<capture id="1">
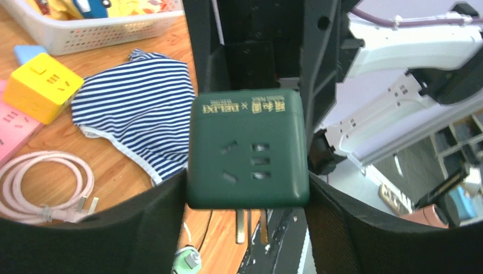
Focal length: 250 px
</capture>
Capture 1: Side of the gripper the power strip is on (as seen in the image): left
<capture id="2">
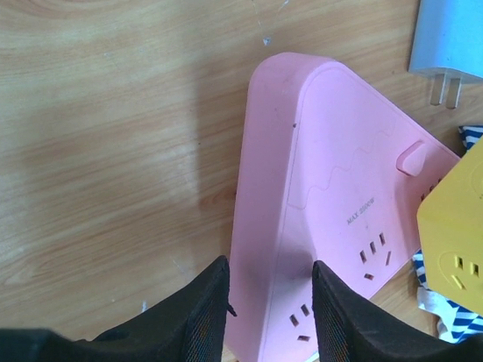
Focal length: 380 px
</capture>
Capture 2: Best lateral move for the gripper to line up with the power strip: right.
